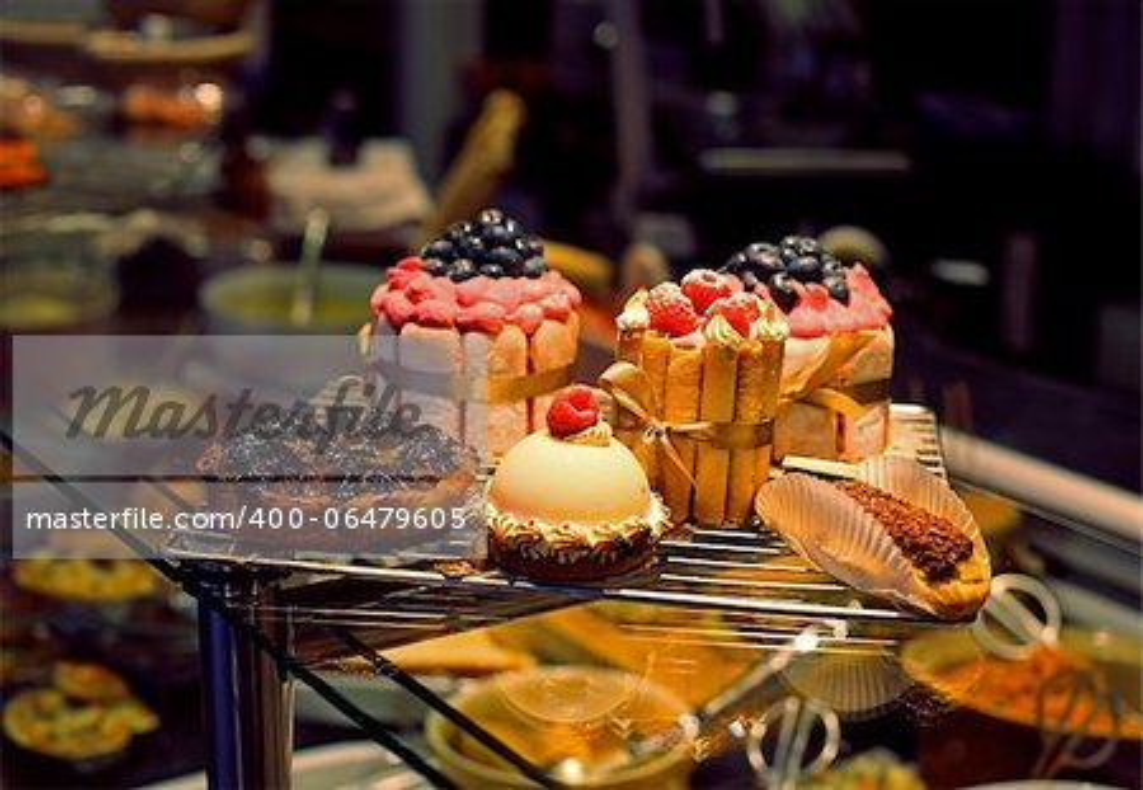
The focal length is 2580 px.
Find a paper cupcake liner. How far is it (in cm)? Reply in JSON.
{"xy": [869, 542], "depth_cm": 99.3}
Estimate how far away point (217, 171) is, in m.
2.128
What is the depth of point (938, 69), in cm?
203.9
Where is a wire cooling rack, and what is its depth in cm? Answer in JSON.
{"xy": [666, 580], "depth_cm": 100.1}
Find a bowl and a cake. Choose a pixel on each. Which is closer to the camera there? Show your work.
Bowl: pixel (275, 298), depth ≈ 181.7 cm
Cake: pixel (339, 483), depth ≈ 102.0 cm
Compare the depths: 102.0 < 181.7
Answer: cake
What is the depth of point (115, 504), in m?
1.068
